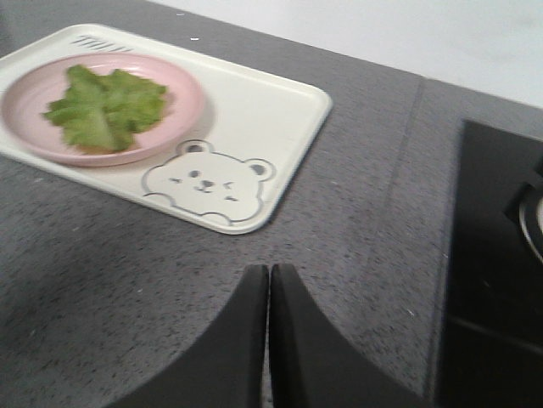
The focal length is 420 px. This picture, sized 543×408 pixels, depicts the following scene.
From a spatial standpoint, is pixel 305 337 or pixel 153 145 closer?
pixel 305 337

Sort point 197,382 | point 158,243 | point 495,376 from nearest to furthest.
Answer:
1. point 197,382
2. point 495,376
3. point 158,243

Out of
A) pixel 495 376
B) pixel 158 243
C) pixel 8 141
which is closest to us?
pixel 495 376

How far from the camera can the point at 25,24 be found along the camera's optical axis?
2.012 feet

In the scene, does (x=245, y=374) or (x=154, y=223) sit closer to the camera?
(x=245, y=374)

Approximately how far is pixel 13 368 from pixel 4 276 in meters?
0.074

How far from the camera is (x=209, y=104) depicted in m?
0.504

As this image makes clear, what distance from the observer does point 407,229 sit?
39.4 cm

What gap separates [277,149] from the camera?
1.499 ft

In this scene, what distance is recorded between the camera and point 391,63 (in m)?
0.645

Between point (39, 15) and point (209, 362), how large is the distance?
728 millimetres

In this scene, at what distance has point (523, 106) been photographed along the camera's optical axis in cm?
60.5

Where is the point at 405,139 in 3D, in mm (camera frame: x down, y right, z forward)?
(-59, 159, 505)

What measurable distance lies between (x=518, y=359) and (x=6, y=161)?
458mm

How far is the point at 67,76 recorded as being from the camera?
1.513 feet

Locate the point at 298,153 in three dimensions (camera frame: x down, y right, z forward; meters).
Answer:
(-0.038, 0.027, 0.449)

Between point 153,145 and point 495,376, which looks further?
point 153,145

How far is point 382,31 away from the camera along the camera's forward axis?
620mm

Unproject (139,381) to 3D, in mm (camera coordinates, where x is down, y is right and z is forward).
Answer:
(121, -84, 266)

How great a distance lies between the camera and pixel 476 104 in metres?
0.592

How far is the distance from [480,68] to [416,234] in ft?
1.127

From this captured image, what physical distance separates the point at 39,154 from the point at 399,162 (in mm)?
363

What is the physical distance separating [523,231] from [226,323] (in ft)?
1.304
